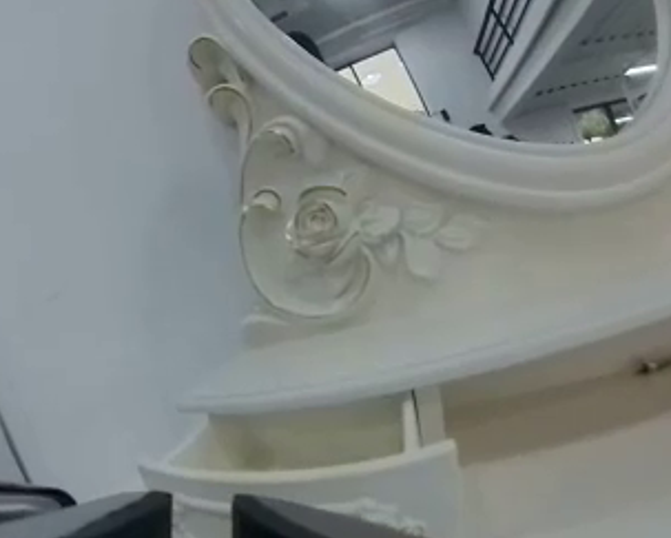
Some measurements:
the camera and point [430, 421] less than 0.092 metres apart? Answer: No
the camera and point [67, 69] less than 0.3 metres apart? Answer: No
the camera and point [189, 102] less than 0.15 metres apart? Answer: No
the camera and point [105, 404] less than 1 metre apart? Answer: Yes
the camera and point [98, 452] less than 0.3 metres apart? Answer: No
the camera and point [209, 275] less than 0.16 metres apart? Answer: No
Distance between point [189, 102] and point [67, 69] please
No need to be exact. Answer: 0.26 metres
